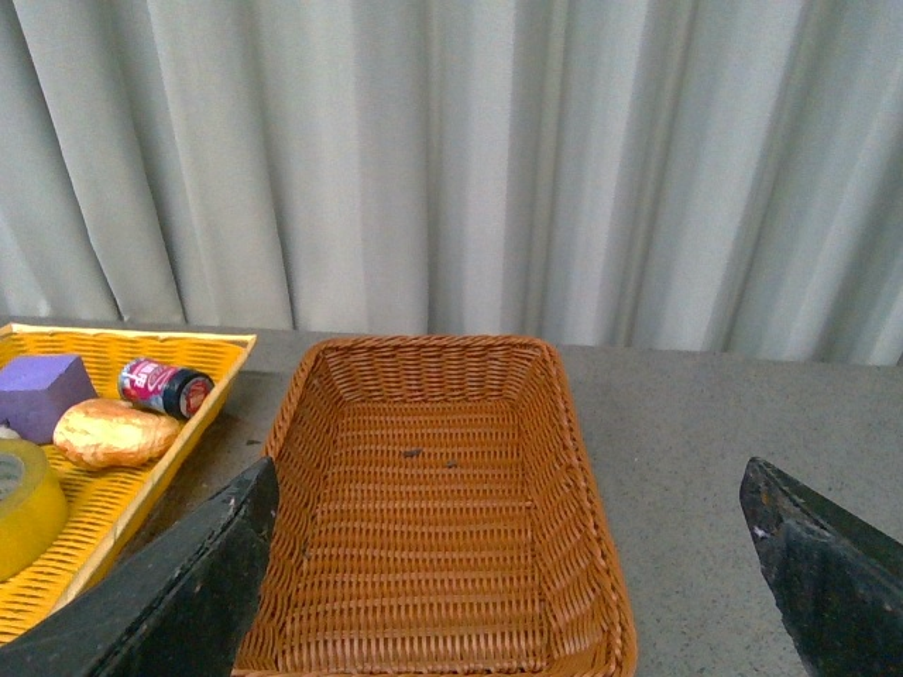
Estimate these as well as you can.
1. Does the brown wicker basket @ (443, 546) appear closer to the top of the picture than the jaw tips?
No.
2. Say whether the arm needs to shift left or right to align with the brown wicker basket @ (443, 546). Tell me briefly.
Easy: left.
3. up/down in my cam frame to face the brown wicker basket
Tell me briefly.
Looks like down.
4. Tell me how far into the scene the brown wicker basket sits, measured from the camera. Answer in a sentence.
It's about 16 in away.
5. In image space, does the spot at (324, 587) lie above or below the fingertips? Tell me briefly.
The spot at (324, 587) appears below the fingertips in the image.
